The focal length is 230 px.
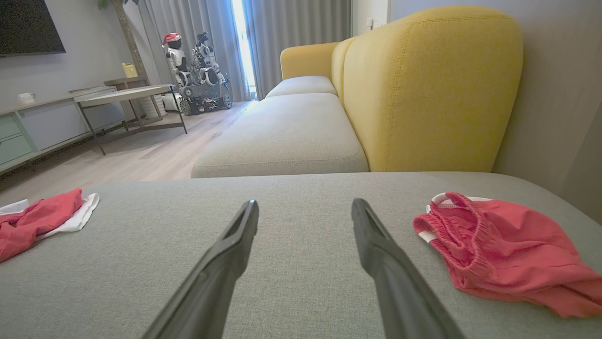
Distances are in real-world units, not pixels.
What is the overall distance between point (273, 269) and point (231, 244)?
216mm

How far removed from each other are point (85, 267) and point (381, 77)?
0.70 meters

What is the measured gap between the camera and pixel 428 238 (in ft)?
0.94

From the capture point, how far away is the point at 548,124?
0.46 m

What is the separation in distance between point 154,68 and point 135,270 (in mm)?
4272

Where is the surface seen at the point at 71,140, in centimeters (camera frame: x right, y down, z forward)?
(-209.9, -43.9, 203.5)

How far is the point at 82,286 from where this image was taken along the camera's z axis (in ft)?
0.95

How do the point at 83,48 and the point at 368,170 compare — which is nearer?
the point at 368,170

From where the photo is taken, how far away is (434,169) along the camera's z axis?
0.61 meters

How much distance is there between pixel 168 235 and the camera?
1.166ft

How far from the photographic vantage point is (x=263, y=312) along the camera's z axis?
24.2 centimetres

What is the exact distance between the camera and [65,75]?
7.369 feet

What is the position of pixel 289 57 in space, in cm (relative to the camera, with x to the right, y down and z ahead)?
(-13.5, -156.1, 275.3)

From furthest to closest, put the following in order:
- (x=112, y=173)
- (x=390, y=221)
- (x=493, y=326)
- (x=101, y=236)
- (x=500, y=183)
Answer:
(x=112, y=173) > (x=500, y=183) > (x=101, y=236) > (x=390, y=221) > (x=493, y=326)

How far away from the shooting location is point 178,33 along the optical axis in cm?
335.5

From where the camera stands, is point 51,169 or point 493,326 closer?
point 493,326

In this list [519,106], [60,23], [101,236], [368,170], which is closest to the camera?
[101,236]

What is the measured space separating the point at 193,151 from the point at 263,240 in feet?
5.86

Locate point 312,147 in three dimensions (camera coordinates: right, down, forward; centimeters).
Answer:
(3.4, -12.7, 72.4)

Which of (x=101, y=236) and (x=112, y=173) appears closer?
(x=101, y=236)

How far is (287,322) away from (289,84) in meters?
2.24

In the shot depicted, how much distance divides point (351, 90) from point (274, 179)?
0.80m

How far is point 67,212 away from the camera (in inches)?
17.22
